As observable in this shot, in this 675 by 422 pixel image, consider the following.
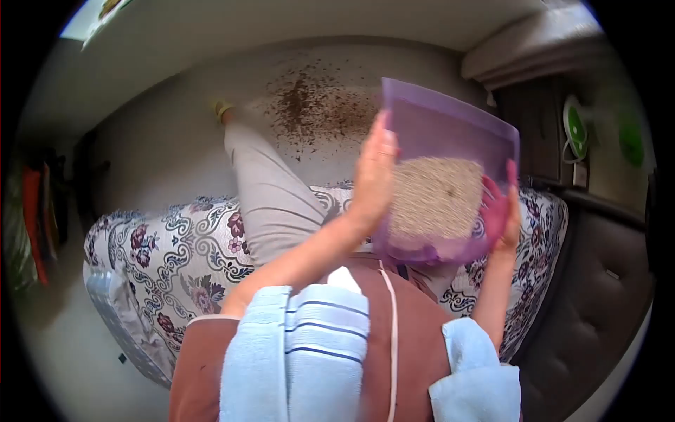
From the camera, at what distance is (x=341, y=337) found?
0.151m

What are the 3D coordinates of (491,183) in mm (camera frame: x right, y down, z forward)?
(284, -70, 306)

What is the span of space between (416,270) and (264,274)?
285 mm

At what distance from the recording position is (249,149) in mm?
450

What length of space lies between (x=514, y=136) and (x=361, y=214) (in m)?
0.308

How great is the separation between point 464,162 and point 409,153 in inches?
3.97

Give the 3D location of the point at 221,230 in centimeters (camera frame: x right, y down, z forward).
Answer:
(-27.3, 1.9, 48.4)

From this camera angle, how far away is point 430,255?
1.080 feet

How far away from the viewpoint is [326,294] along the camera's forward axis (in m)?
0.186

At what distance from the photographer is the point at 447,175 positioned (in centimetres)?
30.3

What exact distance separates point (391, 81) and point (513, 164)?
24.3cm

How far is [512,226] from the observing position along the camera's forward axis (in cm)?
26.1

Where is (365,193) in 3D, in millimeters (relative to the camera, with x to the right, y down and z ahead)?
(37, -33, 237)

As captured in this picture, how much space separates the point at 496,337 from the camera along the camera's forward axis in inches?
10.21

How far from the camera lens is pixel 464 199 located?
1.022ft

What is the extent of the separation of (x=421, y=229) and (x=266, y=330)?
0.899 ft

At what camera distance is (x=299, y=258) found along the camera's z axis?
26.2 centimetres
